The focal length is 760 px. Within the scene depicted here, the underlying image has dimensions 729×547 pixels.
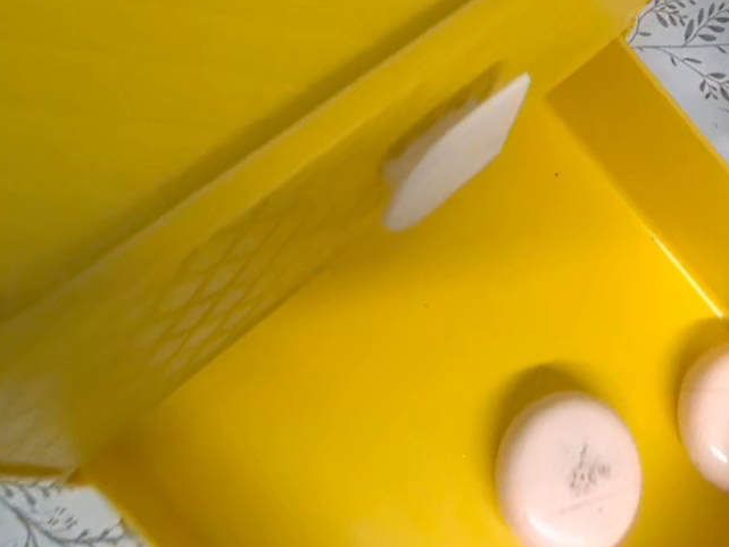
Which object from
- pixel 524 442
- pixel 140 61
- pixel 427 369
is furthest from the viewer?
pixel 427 369

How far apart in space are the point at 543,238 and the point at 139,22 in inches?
7.17

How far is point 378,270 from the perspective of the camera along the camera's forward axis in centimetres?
26.6

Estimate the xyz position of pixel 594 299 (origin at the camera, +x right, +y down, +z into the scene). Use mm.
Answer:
(85, 9, 274)

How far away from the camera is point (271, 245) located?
0.14m

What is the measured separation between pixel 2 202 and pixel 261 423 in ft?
0.49

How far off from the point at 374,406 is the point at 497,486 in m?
0.05

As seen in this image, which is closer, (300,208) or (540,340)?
(300,208)

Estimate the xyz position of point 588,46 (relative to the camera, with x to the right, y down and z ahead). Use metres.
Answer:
(0.059, -0.056, 0.191)

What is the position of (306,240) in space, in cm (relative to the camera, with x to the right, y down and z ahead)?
(-1.0, -0.7, 15.6)

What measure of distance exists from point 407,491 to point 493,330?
5.6 cm

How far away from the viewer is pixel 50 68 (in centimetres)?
12.3

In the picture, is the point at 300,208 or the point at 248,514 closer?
the point at 300,208

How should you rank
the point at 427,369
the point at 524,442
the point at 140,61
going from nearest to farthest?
the point at 140,61
the point at 524,442
the point at 427,369

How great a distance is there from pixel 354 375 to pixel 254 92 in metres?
0.15

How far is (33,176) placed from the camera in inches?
4.67

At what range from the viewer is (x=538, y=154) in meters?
0.28

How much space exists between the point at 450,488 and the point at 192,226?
169mm

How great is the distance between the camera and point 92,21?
12.5cm

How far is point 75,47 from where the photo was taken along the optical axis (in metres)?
0.12

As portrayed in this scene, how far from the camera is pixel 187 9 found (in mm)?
126

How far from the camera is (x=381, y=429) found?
0.26m
